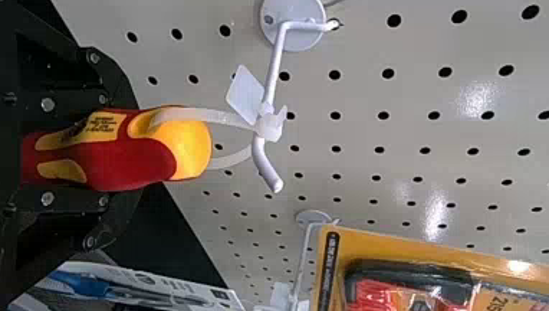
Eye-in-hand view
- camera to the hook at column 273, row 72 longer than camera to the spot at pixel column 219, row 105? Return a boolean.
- False
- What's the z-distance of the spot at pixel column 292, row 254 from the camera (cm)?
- 33.7 centimeters
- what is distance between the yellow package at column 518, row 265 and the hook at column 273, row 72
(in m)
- 0.170 meters
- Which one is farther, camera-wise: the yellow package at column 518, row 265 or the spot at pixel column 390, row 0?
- The yellow package at column 518, row 265
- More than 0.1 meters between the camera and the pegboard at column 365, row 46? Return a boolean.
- True
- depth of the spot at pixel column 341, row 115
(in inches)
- 7.6 inches
